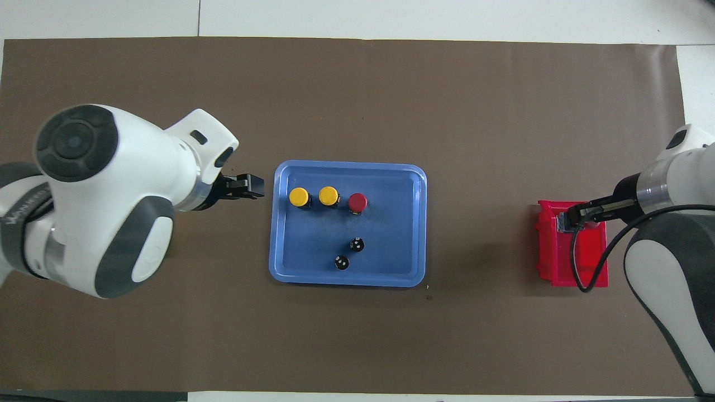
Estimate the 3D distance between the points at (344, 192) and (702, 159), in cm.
59.8
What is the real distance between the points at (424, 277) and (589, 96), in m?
0.564
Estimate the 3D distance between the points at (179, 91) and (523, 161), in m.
0.806
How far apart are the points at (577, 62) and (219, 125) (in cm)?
83.2
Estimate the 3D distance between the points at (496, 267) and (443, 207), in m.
0.175
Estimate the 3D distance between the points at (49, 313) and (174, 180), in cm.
72.4
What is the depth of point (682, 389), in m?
0.809
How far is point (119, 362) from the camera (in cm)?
81.2
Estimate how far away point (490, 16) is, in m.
0.910
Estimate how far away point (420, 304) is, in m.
0.835
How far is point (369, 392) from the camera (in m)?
0.813
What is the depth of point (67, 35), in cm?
91.7
